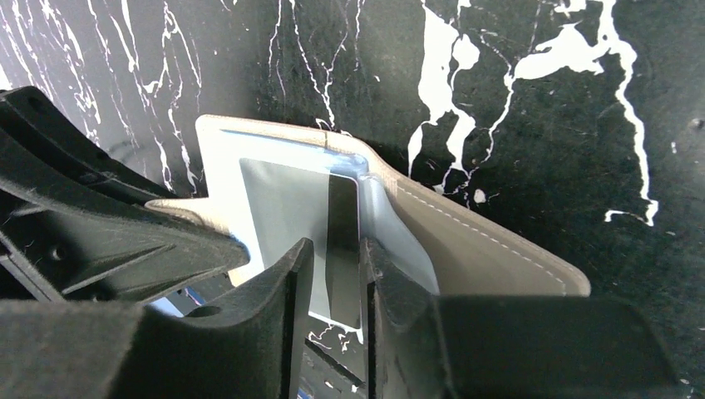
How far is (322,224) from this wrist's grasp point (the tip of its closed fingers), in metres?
0.01

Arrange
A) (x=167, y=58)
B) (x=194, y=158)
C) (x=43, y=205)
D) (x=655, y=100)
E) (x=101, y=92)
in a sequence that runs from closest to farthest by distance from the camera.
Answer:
1. (x=655, y=100)
2. (x=43, y=205)
3. (x=167, y=58)
4. (x=194, y=158)
5. (x=101, y=92)

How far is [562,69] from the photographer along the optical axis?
0.286 ft

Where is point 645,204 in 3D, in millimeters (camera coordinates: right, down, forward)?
(72, 0, 88)

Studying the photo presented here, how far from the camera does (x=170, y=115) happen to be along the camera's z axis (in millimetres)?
222

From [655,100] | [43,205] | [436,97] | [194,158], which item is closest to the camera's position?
[655,100]

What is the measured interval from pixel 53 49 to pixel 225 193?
0.881 feet

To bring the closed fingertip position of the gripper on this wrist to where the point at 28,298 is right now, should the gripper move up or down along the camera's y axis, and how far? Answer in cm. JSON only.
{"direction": "down", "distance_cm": 2.6}

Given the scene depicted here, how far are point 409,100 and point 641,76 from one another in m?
0.06

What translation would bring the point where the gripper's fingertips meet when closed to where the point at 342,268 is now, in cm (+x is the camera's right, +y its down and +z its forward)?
(0.3, 1.1, 0.9)

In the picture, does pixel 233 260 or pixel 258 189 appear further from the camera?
pixel 233 260

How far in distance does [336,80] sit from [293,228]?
65mm

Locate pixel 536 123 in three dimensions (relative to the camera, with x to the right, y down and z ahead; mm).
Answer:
(49, -21, 95)

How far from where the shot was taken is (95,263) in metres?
0.16

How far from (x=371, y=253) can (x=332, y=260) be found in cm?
4.3

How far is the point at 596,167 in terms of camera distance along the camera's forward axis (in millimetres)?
91

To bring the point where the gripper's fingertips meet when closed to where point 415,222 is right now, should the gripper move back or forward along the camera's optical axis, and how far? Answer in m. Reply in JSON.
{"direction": "back", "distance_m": 0.021}

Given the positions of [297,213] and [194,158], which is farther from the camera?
[194,158]

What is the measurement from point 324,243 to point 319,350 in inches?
4.47

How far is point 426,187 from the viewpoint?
126 millimetres

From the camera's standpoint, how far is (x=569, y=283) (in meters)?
0.10

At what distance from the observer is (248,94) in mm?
166

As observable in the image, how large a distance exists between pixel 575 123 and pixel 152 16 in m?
0.20

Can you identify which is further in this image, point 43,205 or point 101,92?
point 101,92

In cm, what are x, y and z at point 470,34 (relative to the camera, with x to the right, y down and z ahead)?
(3.2, -4.5, 9.6)

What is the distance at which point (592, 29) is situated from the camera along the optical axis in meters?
0.08

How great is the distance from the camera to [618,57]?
0.08 m
